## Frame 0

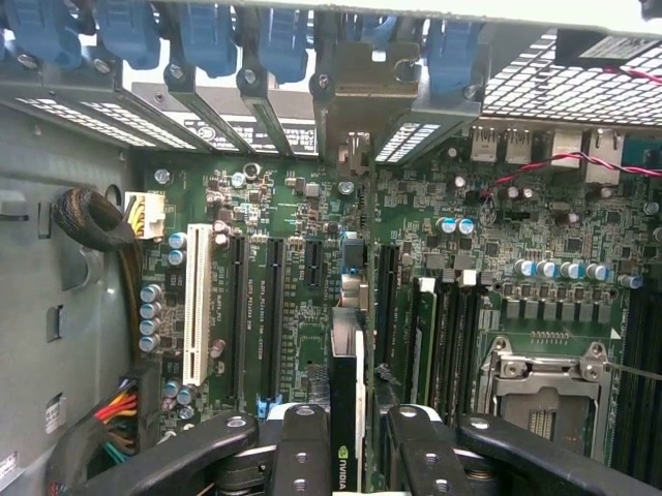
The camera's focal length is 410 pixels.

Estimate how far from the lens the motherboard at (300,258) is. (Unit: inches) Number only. 8.9
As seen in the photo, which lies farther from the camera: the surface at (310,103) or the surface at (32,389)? surface at (32,389)
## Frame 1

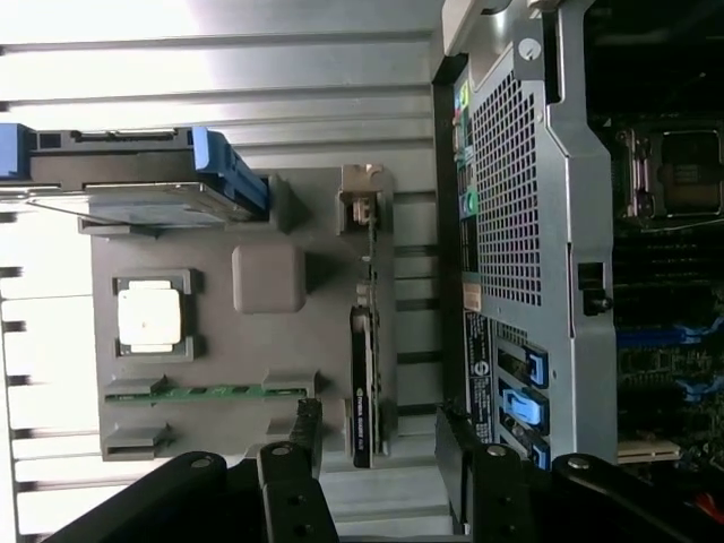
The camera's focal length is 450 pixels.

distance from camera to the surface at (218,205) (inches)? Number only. 8.8
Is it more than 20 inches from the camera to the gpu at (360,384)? no
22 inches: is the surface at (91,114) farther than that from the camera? no
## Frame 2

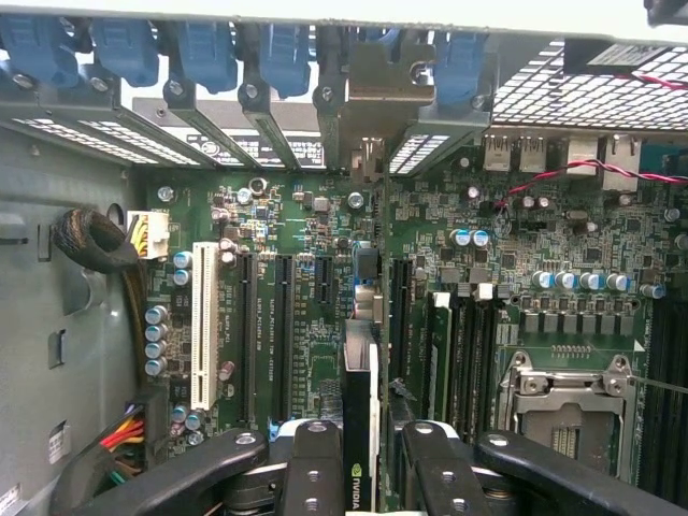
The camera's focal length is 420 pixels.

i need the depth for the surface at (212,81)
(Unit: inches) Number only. 4.1
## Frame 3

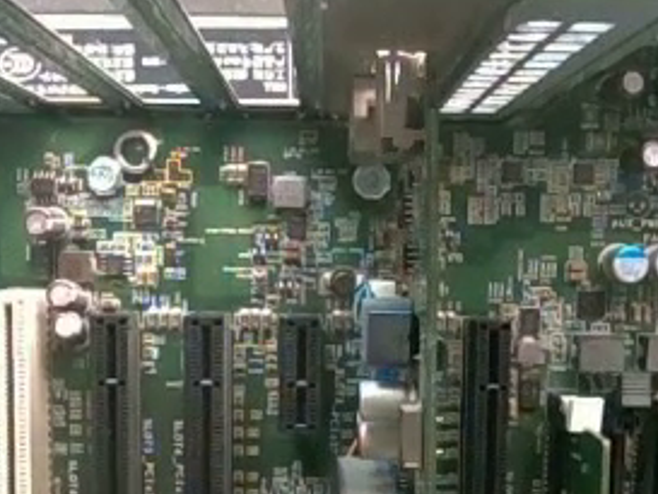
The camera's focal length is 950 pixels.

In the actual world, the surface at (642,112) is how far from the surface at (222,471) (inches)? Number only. 4.8
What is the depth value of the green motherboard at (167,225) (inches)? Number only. 8.3
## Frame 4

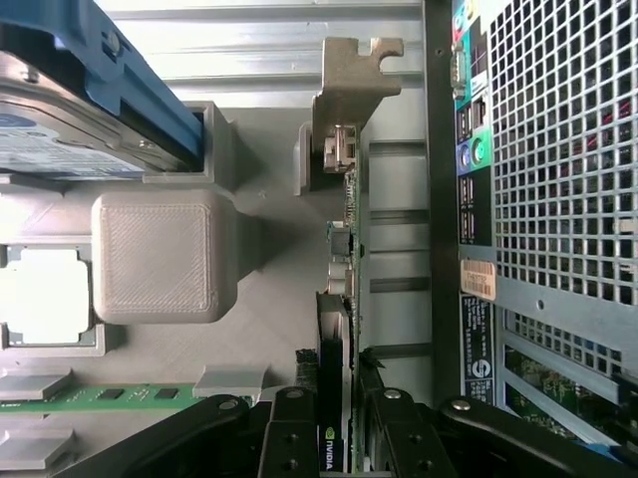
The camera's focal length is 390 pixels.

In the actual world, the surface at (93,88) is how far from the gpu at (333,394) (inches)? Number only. 4.4
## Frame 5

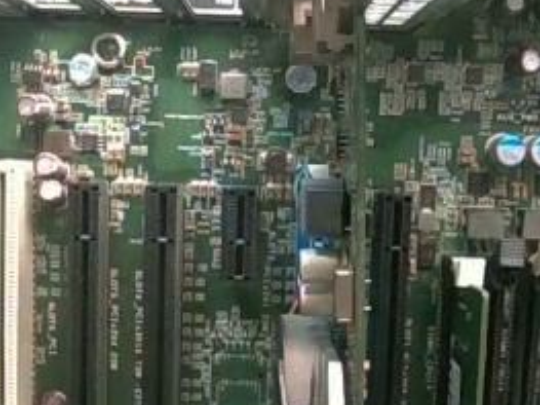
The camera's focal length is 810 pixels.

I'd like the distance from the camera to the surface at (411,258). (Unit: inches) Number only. 8.7
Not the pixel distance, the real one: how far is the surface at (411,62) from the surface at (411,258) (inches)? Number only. 2.1
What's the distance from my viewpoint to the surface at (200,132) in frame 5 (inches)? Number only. 8.7
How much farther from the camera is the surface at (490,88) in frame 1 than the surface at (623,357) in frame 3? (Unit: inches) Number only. 1.3
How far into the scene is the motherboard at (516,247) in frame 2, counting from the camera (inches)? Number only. 8.9
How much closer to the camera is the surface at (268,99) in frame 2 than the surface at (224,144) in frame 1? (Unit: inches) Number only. 2.5
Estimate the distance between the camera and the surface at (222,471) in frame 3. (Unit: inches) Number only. 8.2
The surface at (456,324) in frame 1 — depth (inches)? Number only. 12.6
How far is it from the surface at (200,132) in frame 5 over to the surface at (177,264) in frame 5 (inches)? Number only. 1.4
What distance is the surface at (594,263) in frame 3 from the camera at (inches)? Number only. 8.3
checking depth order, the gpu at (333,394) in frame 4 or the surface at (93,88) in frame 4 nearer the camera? surface at (93,88) in frame 4
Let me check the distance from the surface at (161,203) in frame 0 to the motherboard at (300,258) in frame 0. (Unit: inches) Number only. 3.2
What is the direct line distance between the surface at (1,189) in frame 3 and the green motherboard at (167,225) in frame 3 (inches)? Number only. 1.5
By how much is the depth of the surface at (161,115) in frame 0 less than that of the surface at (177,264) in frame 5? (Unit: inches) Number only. 3.0
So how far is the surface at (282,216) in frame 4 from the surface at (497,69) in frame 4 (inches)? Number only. 5.0
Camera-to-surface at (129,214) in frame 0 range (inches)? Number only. 7.7
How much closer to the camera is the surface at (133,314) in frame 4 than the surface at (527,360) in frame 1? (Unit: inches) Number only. 4.8
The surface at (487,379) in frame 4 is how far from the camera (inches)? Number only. 8.5
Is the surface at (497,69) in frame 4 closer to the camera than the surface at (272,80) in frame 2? no
